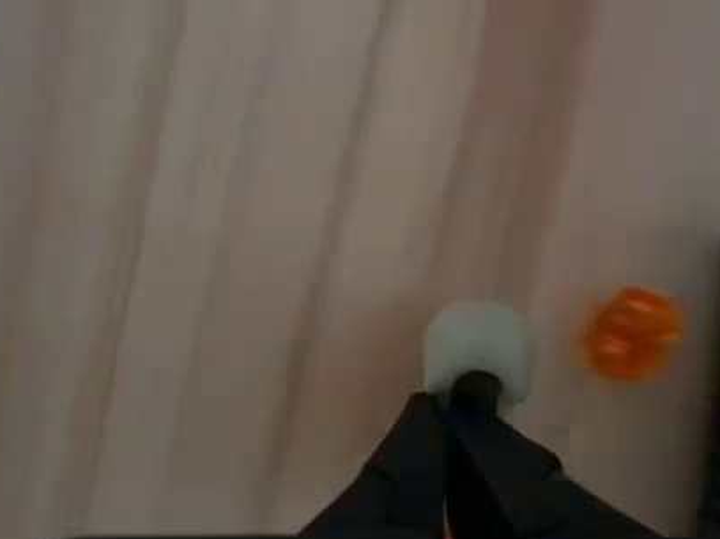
Q: What should the robot do to move the cream-white trinket located at (476, 354) to where the orange trinket located at (634, 333) is? Give the distances along the camera's left/right, up/down and forward/back.
A: Right: 4.1 cm / up: 0.3 cm / forward: 2.8 cm
Q: With the gripper camera view in mind, would the orange trinket located at (634, 333) be wider than 1.2 cm?
A: Yes
